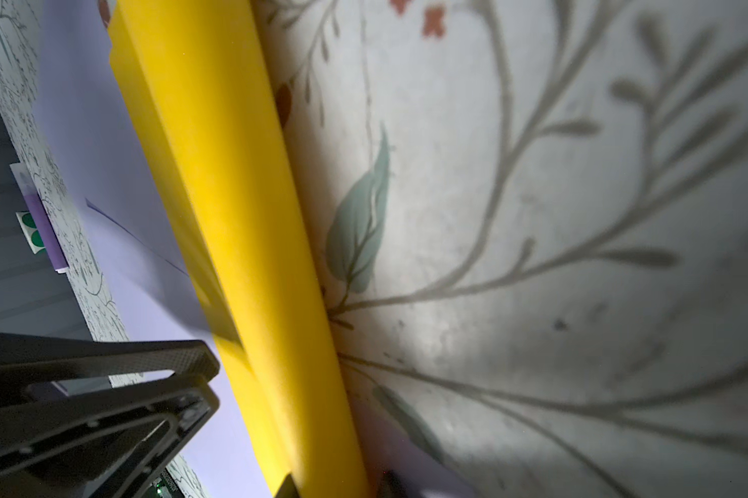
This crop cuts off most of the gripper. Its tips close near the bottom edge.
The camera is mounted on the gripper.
Input: How far is the yellow sheet at (x=185, y=55) from my fingertips?
A) 244mm B) 157mm C) 378mm D) 101mm
Output: D
